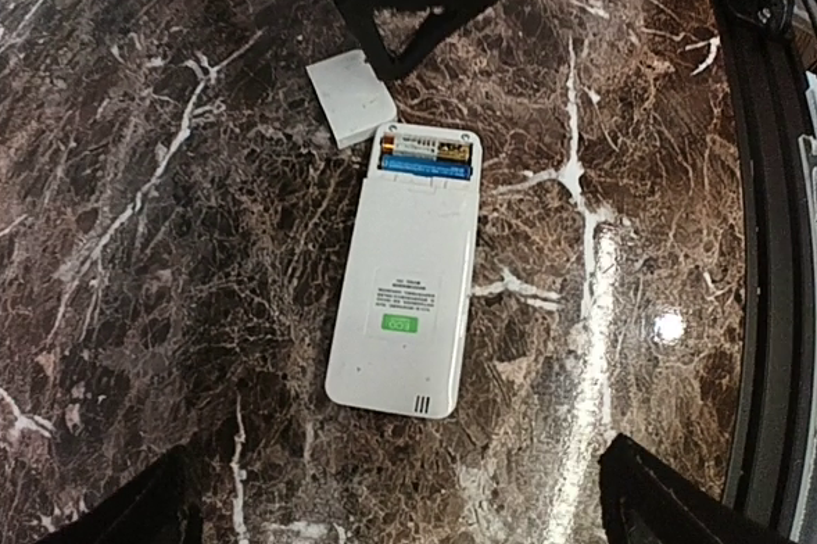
Operator: What's the distance between the gripper's fingertips and the blue battery?
Robot: The blue battery is 15.5 cm away.
